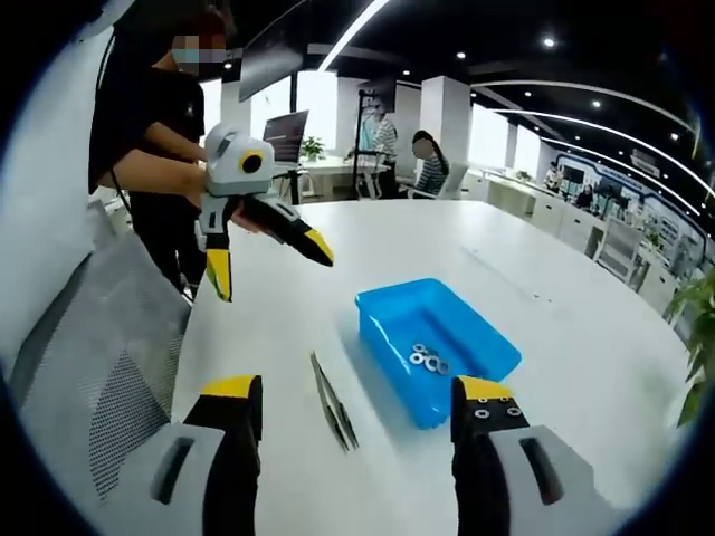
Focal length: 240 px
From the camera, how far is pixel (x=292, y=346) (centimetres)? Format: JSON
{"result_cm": 26.5}

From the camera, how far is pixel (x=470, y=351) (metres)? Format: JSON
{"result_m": 0.252}

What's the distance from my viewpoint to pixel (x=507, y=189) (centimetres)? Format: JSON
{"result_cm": 256.9}

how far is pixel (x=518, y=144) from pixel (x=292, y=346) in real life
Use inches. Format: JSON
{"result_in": 268.8}

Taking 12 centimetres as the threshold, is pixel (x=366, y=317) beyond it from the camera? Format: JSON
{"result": true}

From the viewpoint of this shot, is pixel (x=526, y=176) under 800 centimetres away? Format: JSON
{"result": true}

